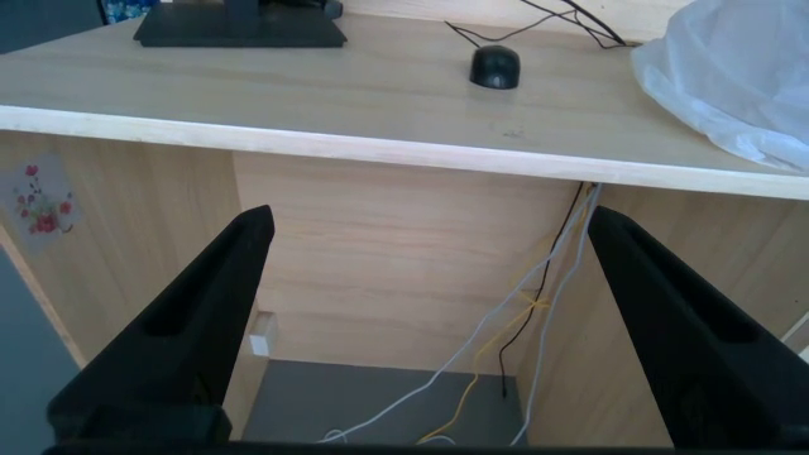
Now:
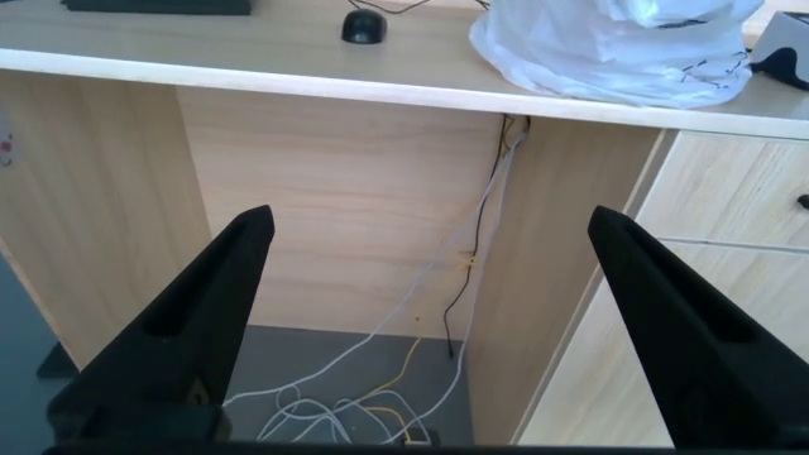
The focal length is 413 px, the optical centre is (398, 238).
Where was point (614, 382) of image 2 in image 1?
out of view
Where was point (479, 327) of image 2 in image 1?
[545, 369]
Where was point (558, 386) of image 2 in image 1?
out of view
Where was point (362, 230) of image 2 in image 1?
[419, 266]
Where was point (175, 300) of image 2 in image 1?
on the gripper
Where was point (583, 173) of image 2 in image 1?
[735, 233]
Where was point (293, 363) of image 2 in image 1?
[338, 405]
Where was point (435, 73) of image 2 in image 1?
[622, 136]
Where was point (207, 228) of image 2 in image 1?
hidden
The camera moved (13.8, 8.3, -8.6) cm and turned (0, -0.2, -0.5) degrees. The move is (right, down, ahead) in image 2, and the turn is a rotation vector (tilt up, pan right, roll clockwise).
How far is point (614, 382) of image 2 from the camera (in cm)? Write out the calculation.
Same point in image 1: out of view, so can't triangulate
Estimated depth ≈ 61.4 cm
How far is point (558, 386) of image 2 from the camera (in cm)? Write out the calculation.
Same point in image 1: out of view, so can't triangulate
Estimated depth ≈ 62.6 cm
